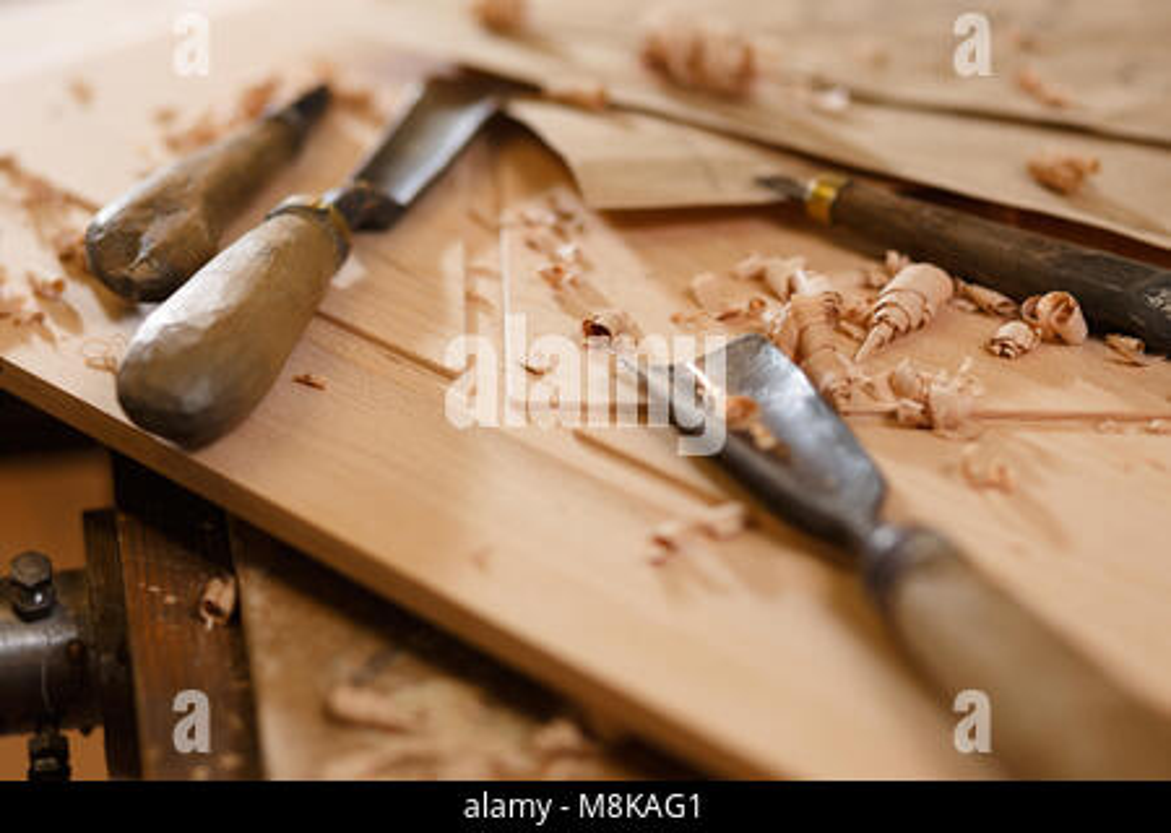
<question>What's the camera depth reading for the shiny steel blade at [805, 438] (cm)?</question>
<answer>~59.5 cm</answer>
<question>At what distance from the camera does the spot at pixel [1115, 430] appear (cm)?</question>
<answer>~63.6 cm</answer>
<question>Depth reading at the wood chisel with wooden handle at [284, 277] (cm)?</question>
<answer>~63.0 cm</answer>
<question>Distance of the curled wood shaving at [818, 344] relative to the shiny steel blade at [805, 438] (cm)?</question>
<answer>~7.0 cm</answer>
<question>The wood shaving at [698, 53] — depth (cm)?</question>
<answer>~85.3 cm</answer>
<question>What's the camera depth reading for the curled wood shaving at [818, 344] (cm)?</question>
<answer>~65.3 cm</answer>
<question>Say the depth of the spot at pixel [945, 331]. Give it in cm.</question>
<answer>~68.6 cm</answer>
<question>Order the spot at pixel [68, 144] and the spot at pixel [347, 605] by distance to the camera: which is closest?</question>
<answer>the spot at pixel [347, 605]</answer>
